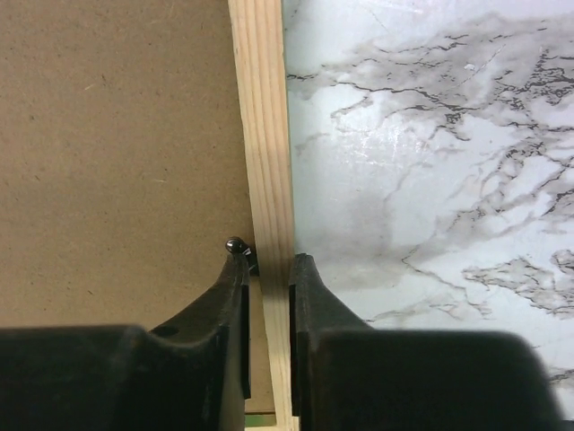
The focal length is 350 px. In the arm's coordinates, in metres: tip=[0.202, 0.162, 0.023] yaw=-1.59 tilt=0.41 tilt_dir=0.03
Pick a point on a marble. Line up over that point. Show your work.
Marble: at (431, 107)
Going straight down, the gripper lands at: (275, 264)
Gap right in the picture ≈ 0.060 m
Gap up in the picture ≈ 0.062 m
Picture right, in the arm's axes = (cos(yaw), sin(yaw)) = (cos(-1.59), sin(-1.59)) = (-0.019, -1.000)
Picture up, in the arm's axes = (-sin(yaw), cos(yaw)) = (1.000, -0.019)
Move = gap right · picture right + gap up · picture up = 0.060 · (-0.019, -1.000) + 0.062 · (1.000, -0.019) = (0.061, -0.061) m
Goal = tip + move = (0.202, 0.162) + (0.061, -0.061) = (0.263, 0.101) m
Distance to move = √(0.061² + (-0.061)²) = 0.086 m
Lined up to begin with (within 0.02 m)? 0.086 ≥ 0.02, so no
